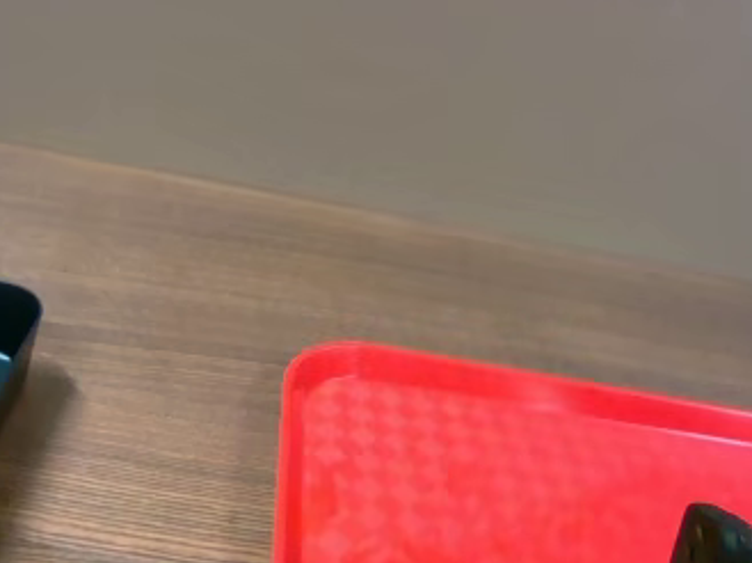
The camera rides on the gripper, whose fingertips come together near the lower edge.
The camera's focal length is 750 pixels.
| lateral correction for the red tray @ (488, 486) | Right |
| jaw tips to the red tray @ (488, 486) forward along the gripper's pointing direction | 0.211 m |
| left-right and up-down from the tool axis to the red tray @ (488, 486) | 0.090 m right; 0.175 m down |
